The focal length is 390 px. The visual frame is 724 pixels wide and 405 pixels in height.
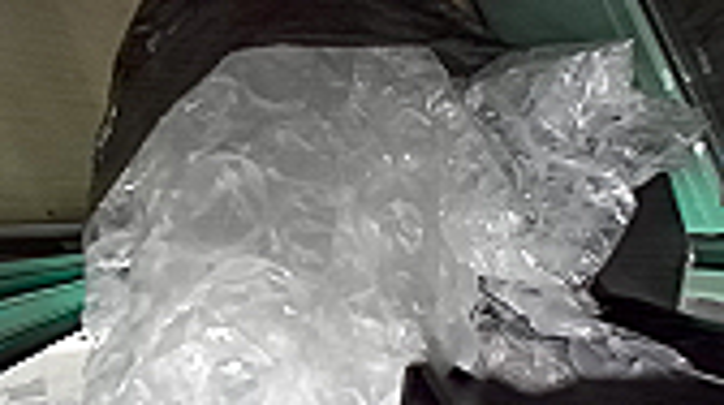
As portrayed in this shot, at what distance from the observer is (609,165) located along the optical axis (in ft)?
0.596

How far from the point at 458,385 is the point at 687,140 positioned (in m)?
0.160

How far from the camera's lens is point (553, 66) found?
18.1 cm

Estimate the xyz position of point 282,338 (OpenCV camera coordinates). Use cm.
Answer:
(-2.5, 4.3, 12.4)

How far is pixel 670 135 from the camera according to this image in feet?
0.580

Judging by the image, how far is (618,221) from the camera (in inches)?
7.20

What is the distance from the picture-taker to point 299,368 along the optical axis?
0.121 meters

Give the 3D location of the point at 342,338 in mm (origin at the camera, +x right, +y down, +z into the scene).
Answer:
(-6, 42, 121)

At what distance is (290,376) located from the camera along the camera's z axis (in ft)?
0.399

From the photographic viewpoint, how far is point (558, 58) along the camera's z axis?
18.1 cm

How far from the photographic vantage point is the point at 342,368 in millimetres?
121

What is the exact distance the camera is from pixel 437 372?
0.113 m

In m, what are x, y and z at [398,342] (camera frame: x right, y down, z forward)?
(0.012, 0.044, 0.123)
